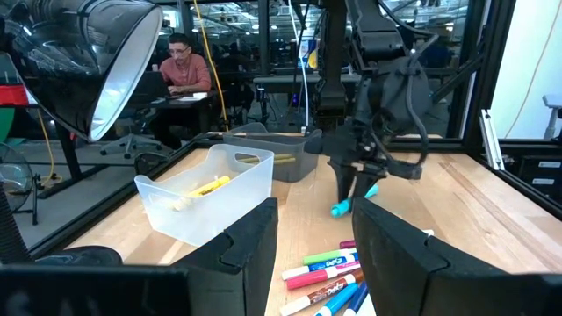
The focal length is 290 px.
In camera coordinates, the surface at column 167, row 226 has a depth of 412 mm.
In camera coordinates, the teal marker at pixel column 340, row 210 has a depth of 455 mm.
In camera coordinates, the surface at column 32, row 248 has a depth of 365 mm.
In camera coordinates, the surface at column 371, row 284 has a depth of 85 mm.
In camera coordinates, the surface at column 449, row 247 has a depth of 65 mm.
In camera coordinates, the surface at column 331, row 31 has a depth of 624 mm.
